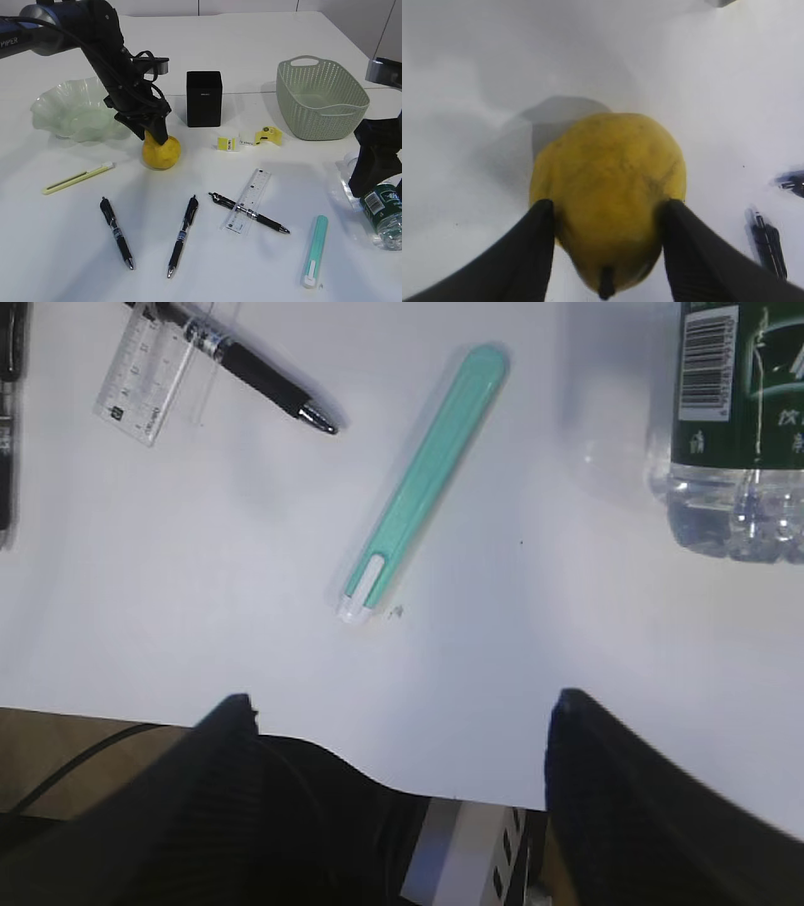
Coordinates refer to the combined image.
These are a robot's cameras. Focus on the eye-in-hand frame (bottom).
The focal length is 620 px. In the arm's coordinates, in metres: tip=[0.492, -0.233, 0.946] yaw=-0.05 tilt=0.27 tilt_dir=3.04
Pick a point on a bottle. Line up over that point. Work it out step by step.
Bottle: pixel (741, 415)
Spot straight below the gripper: (490, 499)
Error right in the picture ~ 0.074 m
Error up in the picture ~ 0.044 m
Picture right, in the arm's axes = (cos(yaw), sin(yaw)) = (cos(-0.05), sin(-0.05)) = (0.999, -0.050)
Picture up, in the arm's axes = (-sin(yaw), cos(yaw)) = (0.050, 0.999)
Move = error right * picture right + error up * picture up = 0.074 * (0.999, -0.050) + 0.044 * (0.050, 0.999) = (0.076, 0.040) m
Target = tip + move = (0.492, -0.233) + (0.076, 0.040) = (0.568, -0.193) m
Distance to move = sqrt(0.076**2 + 0.040**2) = 0.086 m
Lined up before moving (within 0.02 m)? 0.086 >= 0.02, so no
